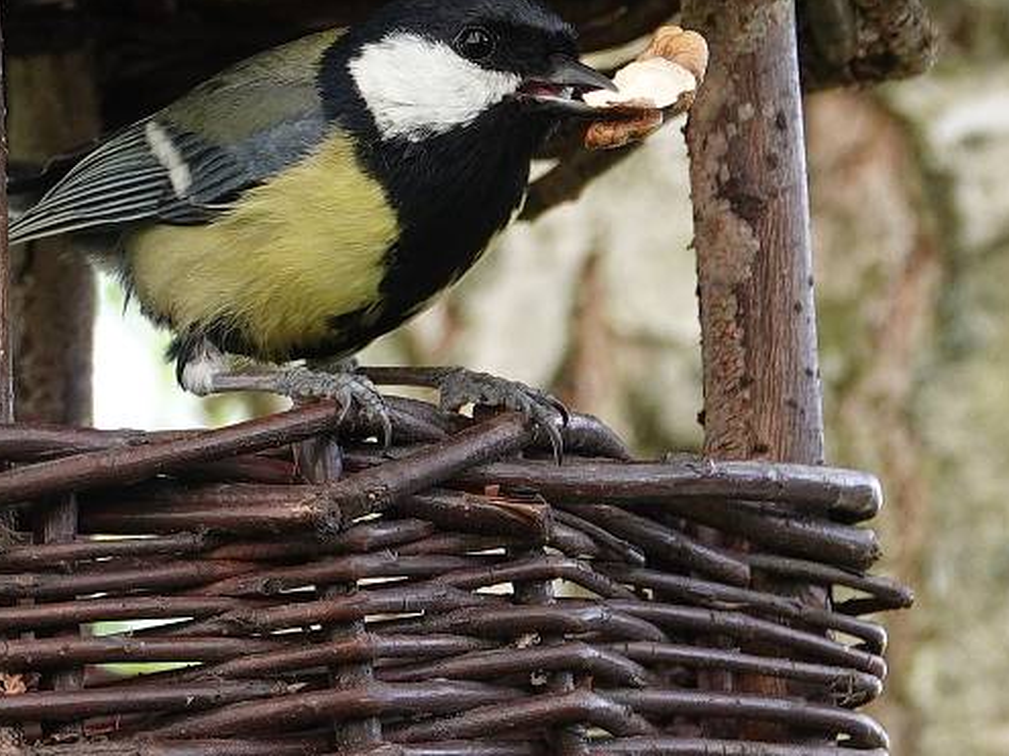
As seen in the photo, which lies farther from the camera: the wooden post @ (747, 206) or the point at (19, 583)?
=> the wooden post @ (747, 206)
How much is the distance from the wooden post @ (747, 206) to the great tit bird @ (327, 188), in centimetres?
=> roughly 5.8 centimetres
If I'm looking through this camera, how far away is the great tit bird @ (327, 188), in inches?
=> roughly 15.8 inches
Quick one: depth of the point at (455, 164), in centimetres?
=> roughly 40.5 centimetres
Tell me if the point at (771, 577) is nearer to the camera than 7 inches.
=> no
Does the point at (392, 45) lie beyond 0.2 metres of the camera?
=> yes
